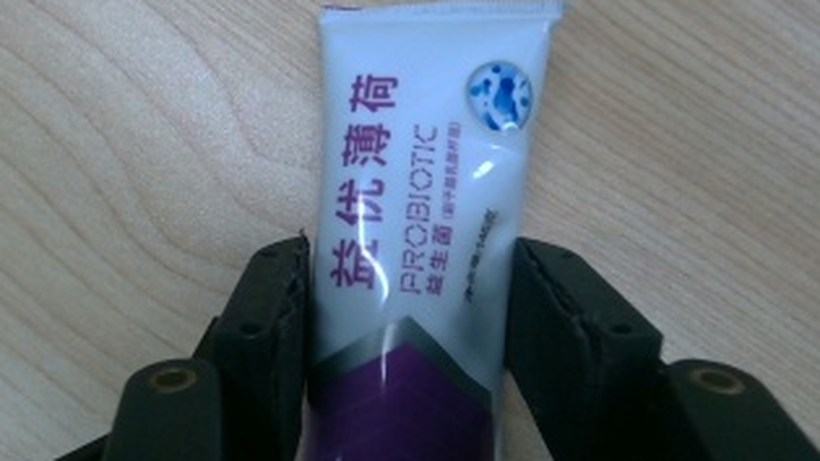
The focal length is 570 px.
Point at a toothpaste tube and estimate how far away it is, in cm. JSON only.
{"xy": [436, 66], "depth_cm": 10.0}
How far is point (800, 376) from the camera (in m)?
0.111
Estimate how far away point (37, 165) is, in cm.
11.5
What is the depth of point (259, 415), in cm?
7.0
